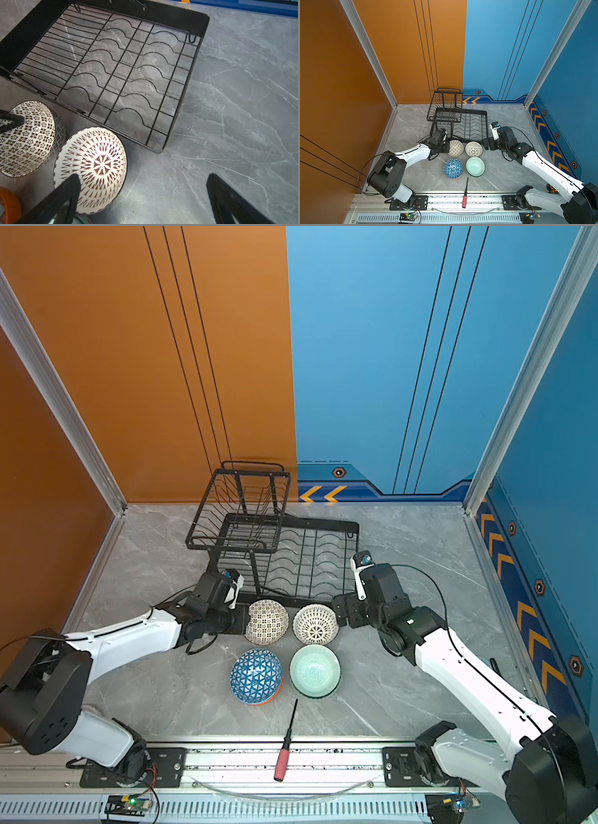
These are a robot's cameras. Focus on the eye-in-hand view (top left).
From the tips of the fingers, how far is it to the white lattice bowl seen at (90, 168)? Round it. Write numbers in words. eighteen centimetres
Do we move right or left to line up with the orange bowl seen at (9, 201)? left
How far away along the pointing direction is the orange bowl seen at (9, 201) from the gripper fingertips? Round it. Write numbers in words. five centimetres
